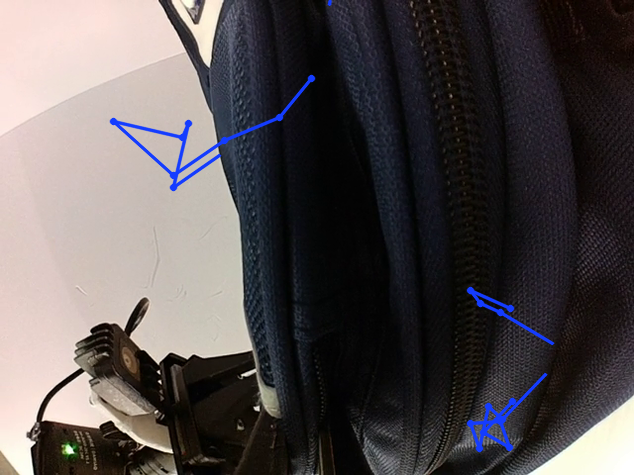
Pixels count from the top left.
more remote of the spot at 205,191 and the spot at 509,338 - The spot at 205,191.
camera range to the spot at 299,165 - 6.7 cm.
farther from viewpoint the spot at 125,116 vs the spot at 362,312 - The spot at 125,116.
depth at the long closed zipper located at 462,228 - 6.8 cm.
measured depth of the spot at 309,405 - 7.2 cm.
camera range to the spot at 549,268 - 7.2 cm.
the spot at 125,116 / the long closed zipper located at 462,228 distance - 69.6 cm.
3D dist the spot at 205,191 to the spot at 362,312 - 60.6 cm.
